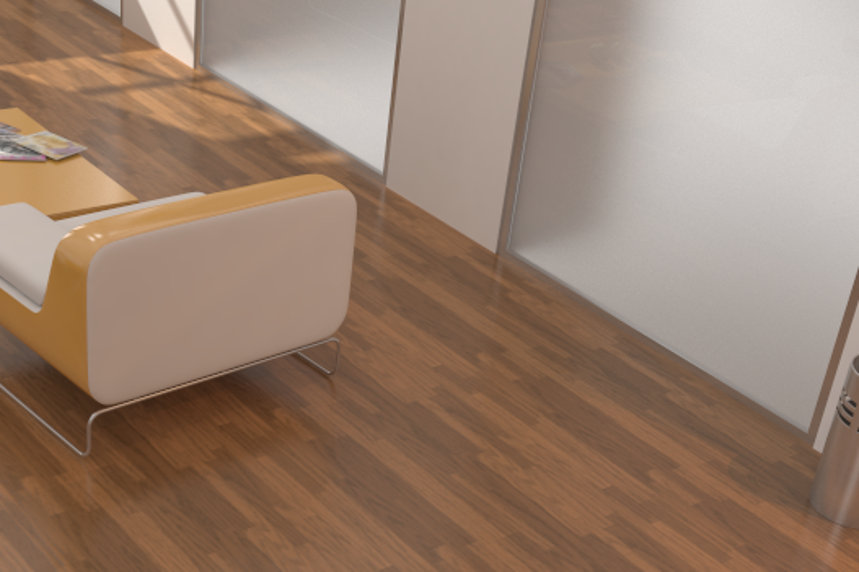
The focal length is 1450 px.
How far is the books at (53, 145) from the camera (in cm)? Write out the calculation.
Edges: (12, 137), (85, 148)
True size ≈ 27.9 cm
Apparent size = √((85 - 12)² + (148 - 137)²) = 74 px
Depth = focal length × true size / apparent size = 1450 × 27.9 / 74 = 546.7 cm
